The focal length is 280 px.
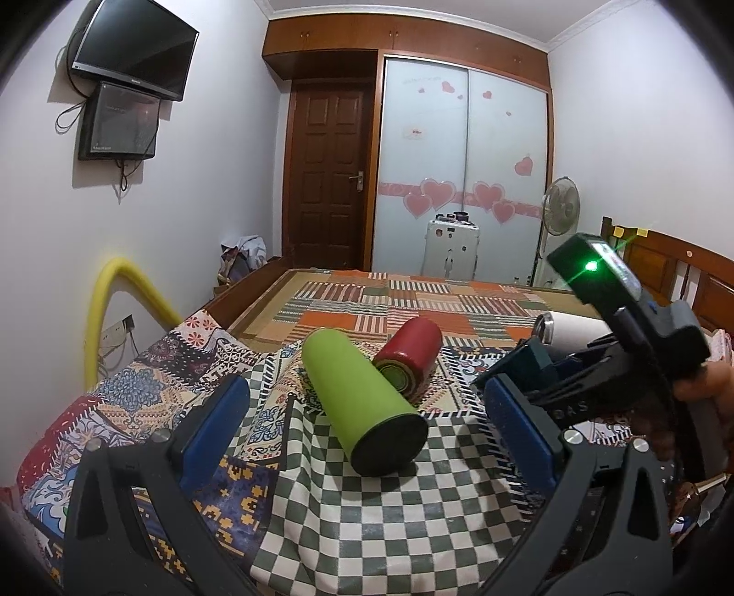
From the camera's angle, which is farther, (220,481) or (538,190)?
(538,190)

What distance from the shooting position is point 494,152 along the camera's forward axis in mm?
1899

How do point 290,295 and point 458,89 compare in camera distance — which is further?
point 458,89

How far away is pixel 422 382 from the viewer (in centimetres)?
27.2

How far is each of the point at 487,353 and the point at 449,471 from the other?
23.3 centimetres

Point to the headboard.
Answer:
(688,275)

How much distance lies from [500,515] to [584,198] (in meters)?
2.197

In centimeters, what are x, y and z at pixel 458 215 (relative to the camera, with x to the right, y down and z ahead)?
(64.9, -57.4, 189.4)

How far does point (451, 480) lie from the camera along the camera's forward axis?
0.184 metres

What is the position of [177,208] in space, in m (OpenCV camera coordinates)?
(-1.004, -0.458, 1.195)

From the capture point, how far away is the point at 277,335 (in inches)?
30.85

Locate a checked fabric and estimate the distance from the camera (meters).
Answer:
(390, 518), 0.152 meters

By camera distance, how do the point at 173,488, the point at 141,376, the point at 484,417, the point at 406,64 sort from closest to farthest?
the point at 173,488, the point at 484,417, the point at 141,376, the point at 406,64

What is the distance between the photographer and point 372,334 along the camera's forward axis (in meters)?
0.830

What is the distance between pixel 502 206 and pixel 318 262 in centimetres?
185.5

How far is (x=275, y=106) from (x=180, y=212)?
175.4 cm

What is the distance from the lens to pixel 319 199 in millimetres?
2670

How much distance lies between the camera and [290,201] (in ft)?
8.820

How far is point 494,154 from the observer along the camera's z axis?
1906mm
